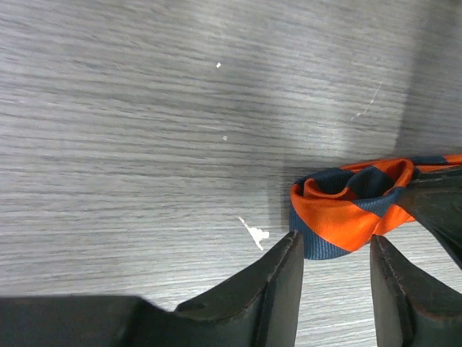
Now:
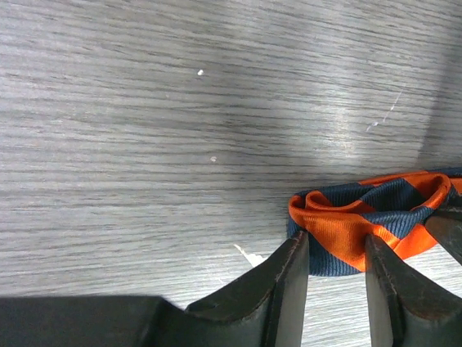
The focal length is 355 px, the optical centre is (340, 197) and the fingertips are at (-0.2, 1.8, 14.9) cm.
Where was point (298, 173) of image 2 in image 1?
[295, 154]
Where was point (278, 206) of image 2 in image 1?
[277, 184]
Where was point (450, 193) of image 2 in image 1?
[414, 173]
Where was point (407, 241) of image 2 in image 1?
[386, 217]
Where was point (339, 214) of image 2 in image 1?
[332, 201]
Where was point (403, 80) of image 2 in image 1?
[379, 79]
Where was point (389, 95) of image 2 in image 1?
[369, 90]
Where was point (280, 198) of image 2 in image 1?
[279, 176]
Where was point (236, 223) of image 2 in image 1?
[241, 197]
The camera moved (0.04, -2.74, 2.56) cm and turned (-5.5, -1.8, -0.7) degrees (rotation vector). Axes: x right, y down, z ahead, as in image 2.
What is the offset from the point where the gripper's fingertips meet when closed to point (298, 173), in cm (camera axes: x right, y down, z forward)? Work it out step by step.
Match in image 1: (295, 154)
Lens distortion: small
Without the rotation = (295, 154) rotated by (5.5, 1.8, 0.7) degrees = (306, 119)
Disparity in y = 119 - 173 = -54 px
Pixels from centre = 119 - 197 = -78 px
Depth = (focal length * move down - pixels from centre * move ahead) / disparity = (355 * (-2.74) - (-78) * 2.56) / (-54) = (-972.7 - (-199.68)) / (-54) = -773.02 / (-54) = 14.3 cm
Right of the camera = (x - centre x) * depth / focal length = (298 - 340) * 14.3 / 355 = -1.7 cm
Down from the camera = (y - centre y) * depth / focal length = (173 - 197) * 14.3 / 355 = -1.0 cm
Offset = (right, down, depth) - fingertips = (-1.7, -1.0, 14.3) - (-0.2, 1.8, 14.9) = (-1.5, -2.8, -0.6) cm
If I closed now, would that point be between the fingertips? no
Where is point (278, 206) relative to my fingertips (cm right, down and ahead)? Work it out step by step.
Match in image 1: (277, 184)
Lens distortion: small
Without the rotation = (277, 184) rotated by (5.5, 1.8, 0.7) degrees = (288, 149)
Disparity in y = 149 - 206 = -57 px
Pixels from centre = 149 - 197 = -48 px
Depth = (focal length * move down - pixels from centre * move ahead) / disparity = (355 * (-2.74) - (-48) * 2.56) / (-57) = (-972.7 - (-122.88)) / (-57) = -849.82 / (-57) = 14.9 cm
Right of the camera = (x - centre x) * depth / focal length = (278 - 340) * 14.9 / 355 = -2.6 cm
Down from the camera = (y - centre y) * depth / focal length = (206 - 197) * 14.9 / 355 = 0.4 cm
Offset = (right, down, depth) - fingertips = (-2.6, 0.4, 14.9) - (-0.2, 1.8, 14.9) = (-2.4, -1.4, 0.0) cm
If I closed now, would that point be between the fingertips? maybe
